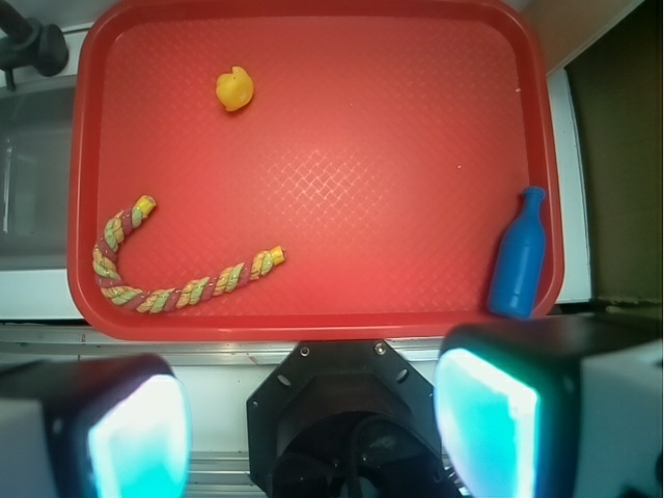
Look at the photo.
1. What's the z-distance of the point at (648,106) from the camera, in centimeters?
Its depth is about 22.7 cm.
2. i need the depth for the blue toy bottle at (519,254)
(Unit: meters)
That's 0.270 m.
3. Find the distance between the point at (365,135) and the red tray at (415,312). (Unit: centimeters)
Estimated: 15.7 cm.
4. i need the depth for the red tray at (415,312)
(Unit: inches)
It's about 11.3 in away.
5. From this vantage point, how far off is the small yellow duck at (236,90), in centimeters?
It's about 27.5 cm away.
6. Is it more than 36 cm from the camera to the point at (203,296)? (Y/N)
N.
